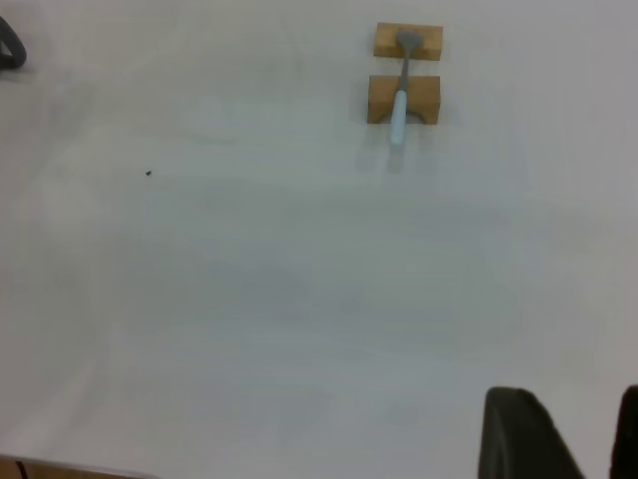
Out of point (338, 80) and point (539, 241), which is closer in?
Point (539, 241).
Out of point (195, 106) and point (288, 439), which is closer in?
Point (288, 439).
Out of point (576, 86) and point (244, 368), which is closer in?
Point (244, 368).
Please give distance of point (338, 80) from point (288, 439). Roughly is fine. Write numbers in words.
Thirty-three centimetres.
